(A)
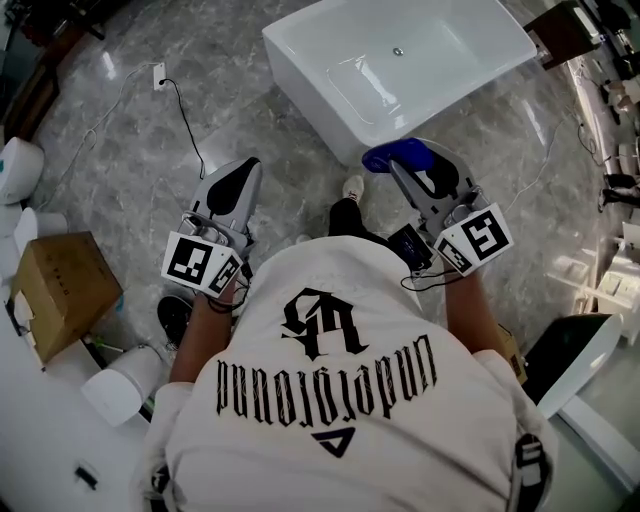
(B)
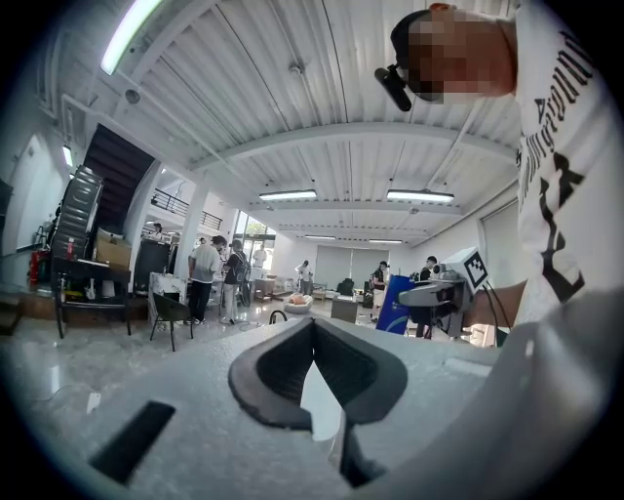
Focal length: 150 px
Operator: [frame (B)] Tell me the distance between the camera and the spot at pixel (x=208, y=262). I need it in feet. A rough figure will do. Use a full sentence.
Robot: The camera is separated from the spot at pixel (x=208, y=262) by 7 feet.
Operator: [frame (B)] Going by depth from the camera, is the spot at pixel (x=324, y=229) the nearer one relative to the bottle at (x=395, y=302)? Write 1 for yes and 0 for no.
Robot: 0
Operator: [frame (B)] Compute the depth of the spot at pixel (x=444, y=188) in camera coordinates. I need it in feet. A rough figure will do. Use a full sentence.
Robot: The distance between the lens and the spot at pixel (x=444, y=188) is 7 feet.
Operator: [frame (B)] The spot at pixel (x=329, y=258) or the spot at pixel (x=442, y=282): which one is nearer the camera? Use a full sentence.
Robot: Weighing the spot at pixel (x=329, y=258) against the spot at pixel (x=442, y=282) for camera distance, the nearer is the spot at pixel (x=442, y=282).
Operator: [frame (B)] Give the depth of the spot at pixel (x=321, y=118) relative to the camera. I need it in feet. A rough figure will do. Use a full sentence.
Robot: The distance from the camera to the spot at pixel (x=321, y=118) is 5 feet.
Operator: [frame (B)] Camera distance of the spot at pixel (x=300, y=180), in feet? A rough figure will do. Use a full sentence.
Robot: By my estimate, the spot at pixel (x=300, y=180) is 9 feet from the camera.
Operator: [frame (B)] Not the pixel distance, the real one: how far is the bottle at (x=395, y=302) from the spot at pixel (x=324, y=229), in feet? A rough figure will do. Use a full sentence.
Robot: Going straight from the bottle at (x=395, y=302) to the spot at pixel (x=324, y=229) covers 16 feet.
